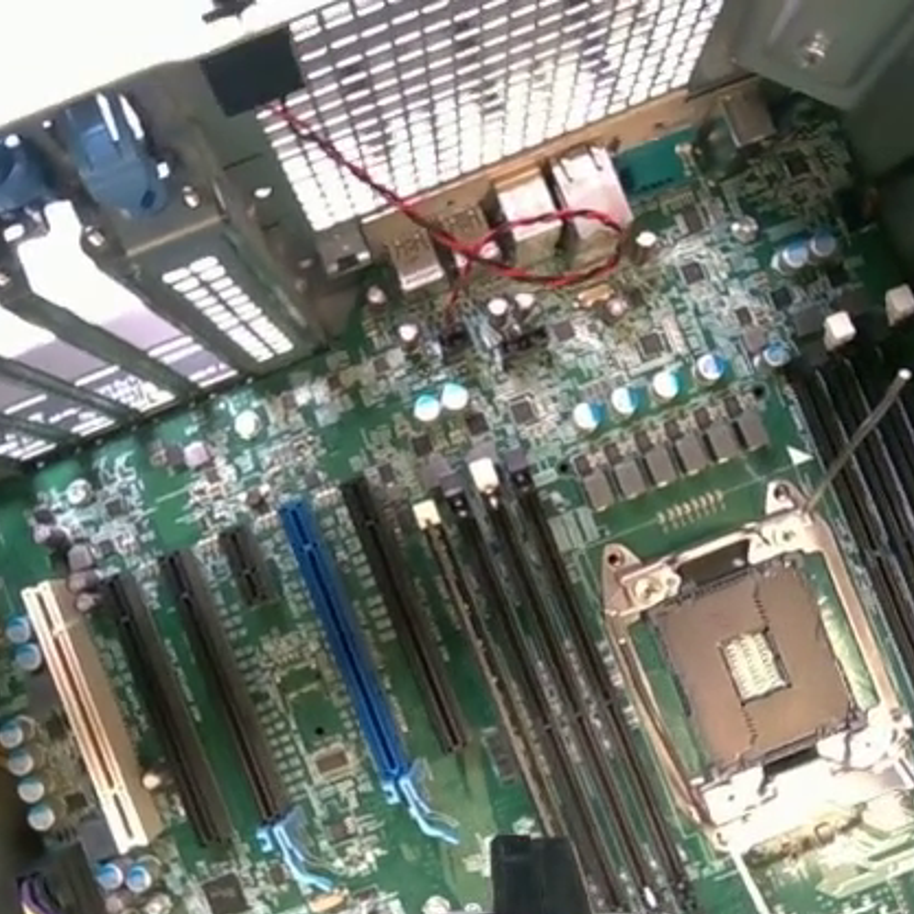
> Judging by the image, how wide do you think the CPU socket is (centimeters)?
7.9cm.
